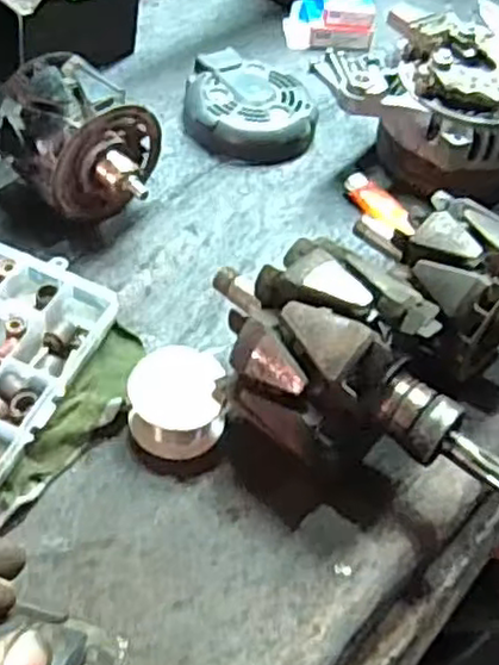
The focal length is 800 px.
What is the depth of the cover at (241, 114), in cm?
64.3
